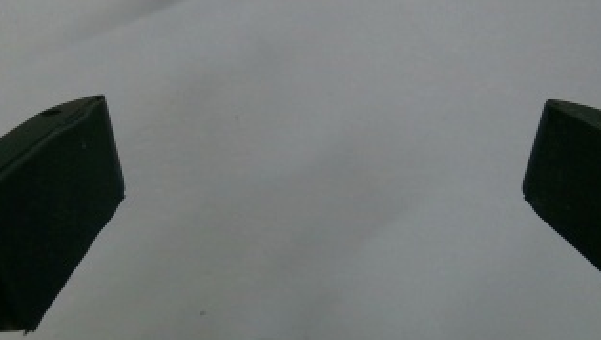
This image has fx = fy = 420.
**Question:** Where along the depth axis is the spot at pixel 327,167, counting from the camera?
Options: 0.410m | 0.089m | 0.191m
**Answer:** 0.191m

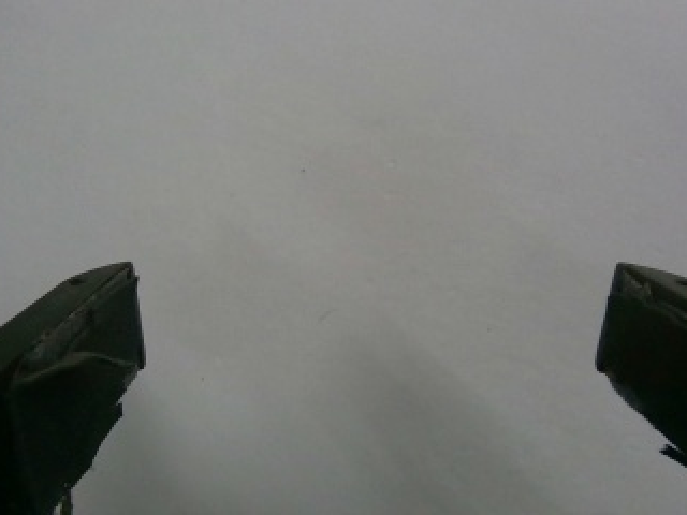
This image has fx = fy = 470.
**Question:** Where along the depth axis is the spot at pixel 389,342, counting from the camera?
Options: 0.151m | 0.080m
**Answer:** 0.151m

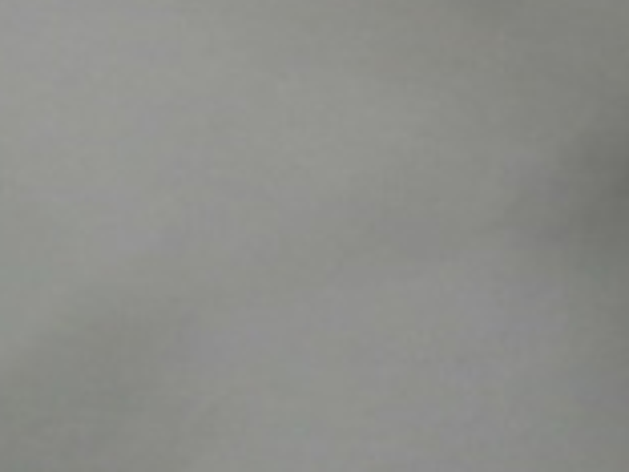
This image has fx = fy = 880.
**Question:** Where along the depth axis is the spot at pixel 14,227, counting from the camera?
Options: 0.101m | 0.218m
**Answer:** 0.218m

